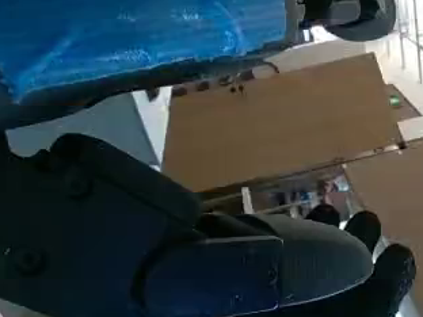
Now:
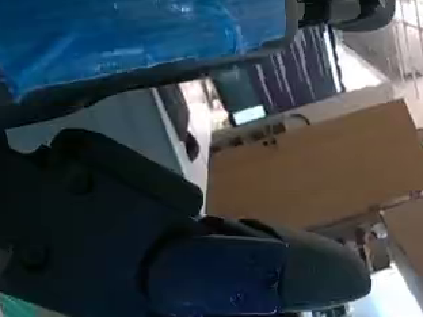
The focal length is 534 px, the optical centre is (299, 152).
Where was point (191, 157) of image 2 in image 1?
[150, 99]
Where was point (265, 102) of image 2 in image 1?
hidden
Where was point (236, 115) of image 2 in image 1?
hidden
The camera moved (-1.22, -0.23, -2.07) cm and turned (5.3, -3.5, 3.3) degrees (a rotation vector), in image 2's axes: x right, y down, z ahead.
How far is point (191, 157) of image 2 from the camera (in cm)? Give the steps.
In image 1: (150, 99)
Lens distortion: small
Corrected for the turn = (150, 99) rotated by (-5.3, 3.5, -3.3) degrees = (184, 157)
Disparity in x = 184 − 191 = -7 px, too small to triangulate
Depth ≈ 136.5 cm
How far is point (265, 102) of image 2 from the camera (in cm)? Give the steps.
In image 1: hidden, so can't triangulate
Depth ≈ 144.6 cm
